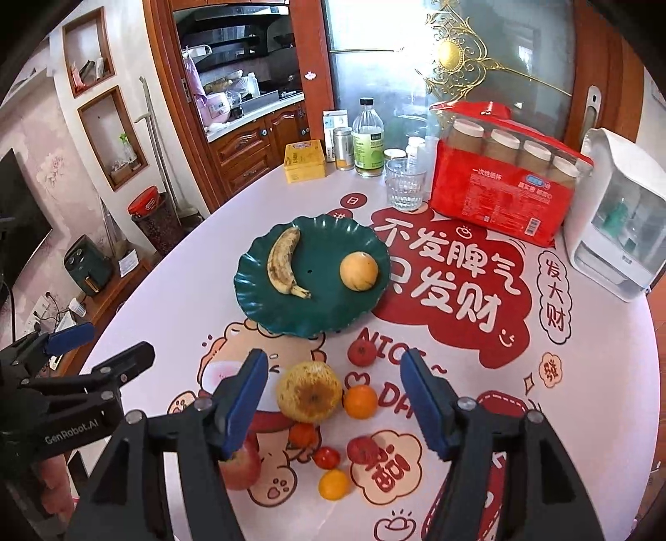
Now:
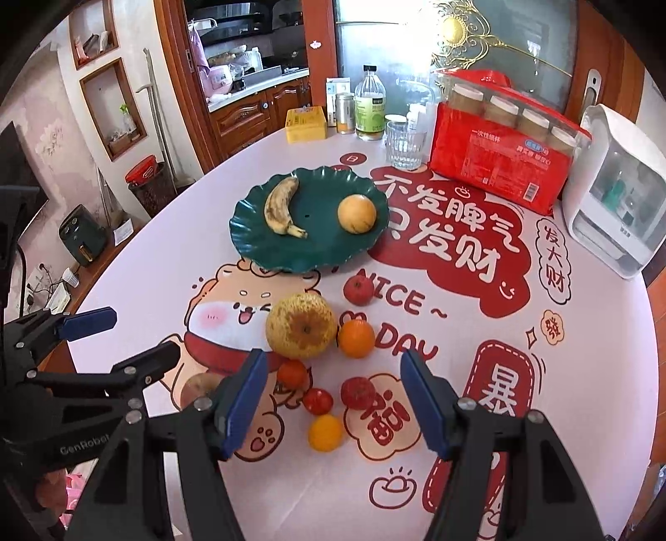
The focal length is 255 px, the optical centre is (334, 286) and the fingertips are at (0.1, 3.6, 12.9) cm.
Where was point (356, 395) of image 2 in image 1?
[360, 452]
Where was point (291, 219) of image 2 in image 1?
[295, 279]
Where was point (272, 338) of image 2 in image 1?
[283, 406]
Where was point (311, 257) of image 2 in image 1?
[315, 319]
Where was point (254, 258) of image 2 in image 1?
[260, 320]
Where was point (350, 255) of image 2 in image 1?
[353, 318]
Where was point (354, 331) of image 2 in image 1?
[358, 398]
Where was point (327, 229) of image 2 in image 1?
[330, 286]
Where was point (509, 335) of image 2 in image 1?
[507, 384]
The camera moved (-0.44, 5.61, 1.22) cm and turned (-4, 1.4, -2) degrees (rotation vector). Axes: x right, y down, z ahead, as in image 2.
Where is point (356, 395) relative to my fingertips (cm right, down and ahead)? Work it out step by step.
Match in image 1: (360, 452)
Lens distortion: too large to triangulate
Estimated depth ~ 21.7 cm
Right of the camera ~ 2.0 cm
Down from the camera ~ 9.9 cm
Offset = (right, down, depth) - fingertips = (2.0, 9.9, 21.7) - (0.1, 3.6, 12.9) = (1.9, 6.3, 8.8) cm
Is that point where the fingertips would close? no
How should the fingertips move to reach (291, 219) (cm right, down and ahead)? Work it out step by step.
Match in image 1: (295, 279)
Lens distortion: small
Corrected for the turn = (295, 279) rotated by (4, -1.4, 2) degrees = (289, 260)
Parallax in y = 260 - 219 = 41 px
Pixels from centre = 260 - 286 = -26 px
Depth = (focal length * move down - pixels from centre * move ahead) / parallax = (255 * 5.61 - (-26) * 1.22) / 41 = (1430.55 - (-31.72)) / 41 = 1462.27 / 41 = 35.7 cm
Right of the camera ~ -6.1 cm
Down from the camera ~ -9.6 cm
Offset = (right, down, depth) - fingertips = (-6.1, -9.6, 35.7) - (0.1, 3.6, 12.9) = (-6.2, -13.2, 22.8) cm
Is that point where the fingertips would close? no
